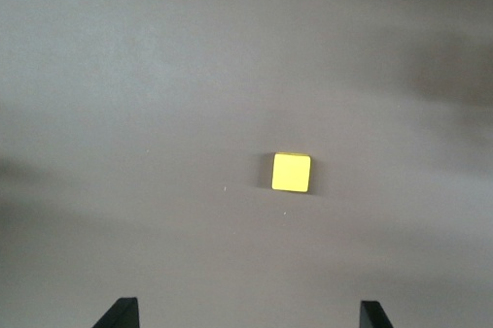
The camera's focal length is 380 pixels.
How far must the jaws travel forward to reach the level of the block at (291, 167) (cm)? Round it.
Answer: 36 cm
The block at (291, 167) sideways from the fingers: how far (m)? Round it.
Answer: right by 0.03 m
